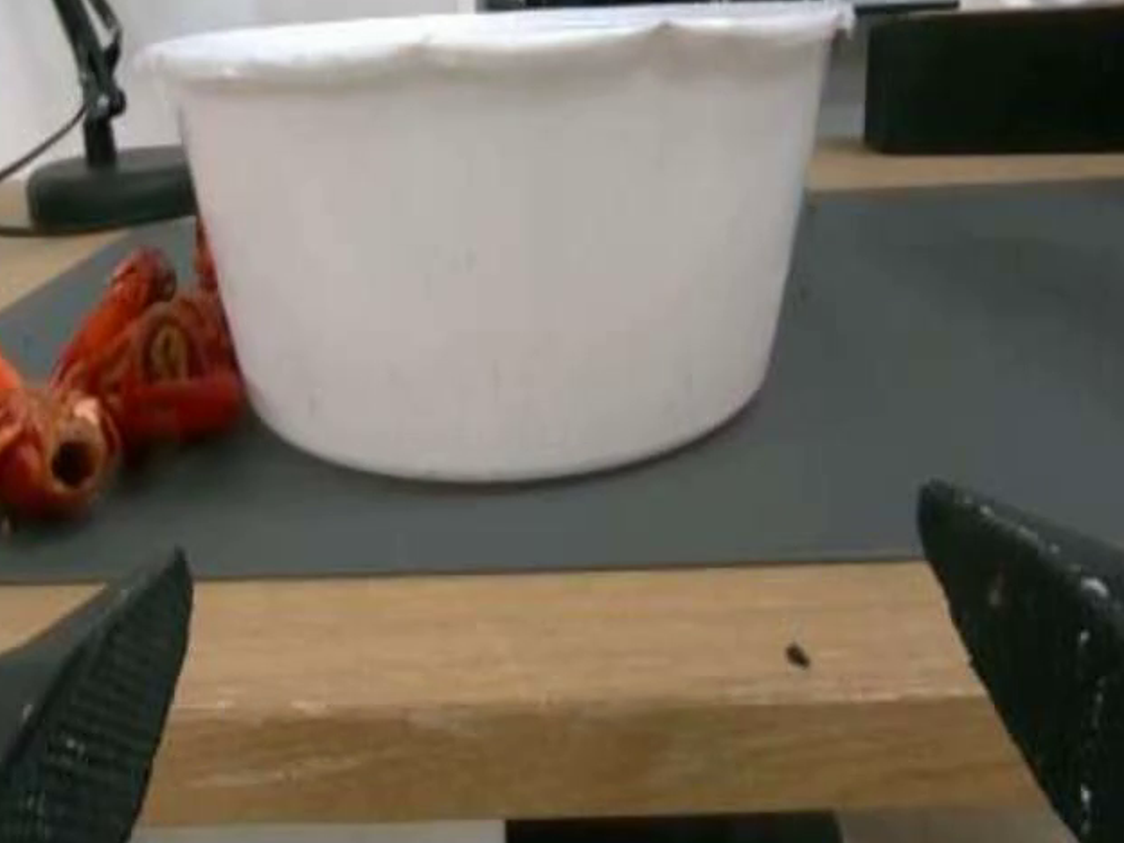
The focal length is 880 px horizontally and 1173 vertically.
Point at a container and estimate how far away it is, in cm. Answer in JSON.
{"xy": [504, 232], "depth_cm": 21.2}
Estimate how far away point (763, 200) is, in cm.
23.7
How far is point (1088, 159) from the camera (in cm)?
62.8
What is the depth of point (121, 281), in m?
0.351
